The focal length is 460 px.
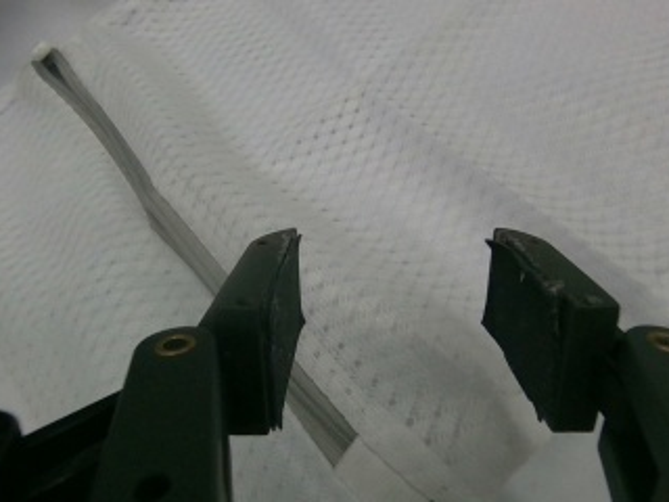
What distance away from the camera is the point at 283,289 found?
0.088 m

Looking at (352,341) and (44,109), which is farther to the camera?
(44,109)

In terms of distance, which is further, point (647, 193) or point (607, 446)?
point (647, 193)

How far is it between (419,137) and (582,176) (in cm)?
6.4

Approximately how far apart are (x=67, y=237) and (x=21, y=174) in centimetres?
5.2

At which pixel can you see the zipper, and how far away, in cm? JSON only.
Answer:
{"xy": [136, 189], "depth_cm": 19.8}

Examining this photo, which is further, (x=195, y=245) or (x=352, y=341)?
(x=195, y=245)

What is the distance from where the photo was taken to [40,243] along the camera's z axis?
0.198 meters

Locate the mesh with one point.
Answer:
[511, 134]

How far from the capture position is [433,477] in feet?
0.409

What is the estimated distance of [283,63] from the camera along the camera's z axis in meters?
0.219

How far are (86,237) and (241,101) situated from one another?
0.291 ft

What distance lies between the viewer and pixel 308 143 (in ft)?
0.638

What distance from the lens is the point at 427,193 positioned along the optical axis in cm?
17.2

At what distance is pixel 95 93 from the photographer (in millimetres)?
230

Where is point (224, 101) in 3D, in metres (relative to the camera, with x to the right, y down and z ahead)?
(-0.051, -0.070, 0.216)

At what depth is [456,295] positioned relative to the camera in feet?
0.492

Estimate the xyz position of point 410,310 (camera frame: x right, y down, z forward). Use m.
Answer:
(0.025, 0.020, 0.148)

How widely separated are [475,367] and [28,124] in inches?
9.35
